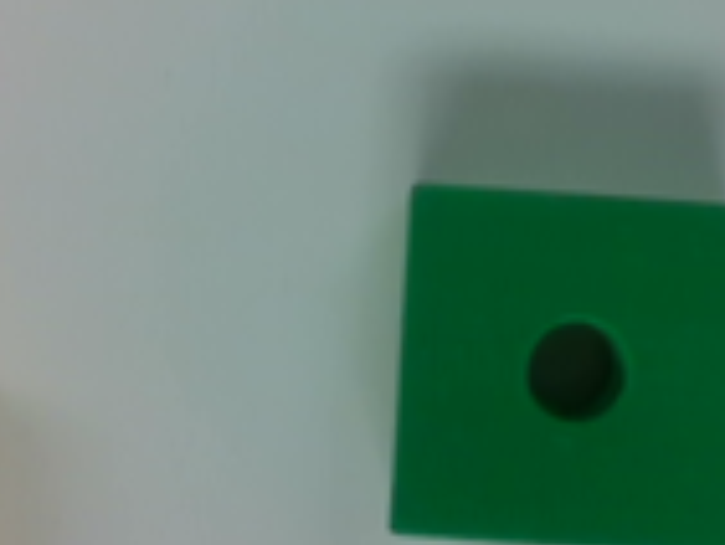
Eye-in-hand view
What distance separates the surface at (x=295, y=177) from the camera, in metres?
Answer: 0.295 metres.
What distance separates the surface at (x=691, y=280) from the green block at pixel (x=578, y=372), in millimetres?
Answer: 33 millimetres.
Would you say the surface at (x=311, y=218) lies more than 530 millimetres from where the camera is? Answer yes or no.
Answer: No.
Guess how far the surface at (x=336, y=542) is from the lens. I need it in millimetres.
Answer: 298 millimetres.
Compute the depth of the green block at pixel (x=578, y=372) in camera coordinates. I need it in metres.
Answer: 0.286 metres.
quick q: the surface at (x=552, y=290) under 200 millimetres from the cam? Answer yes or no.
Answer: No.
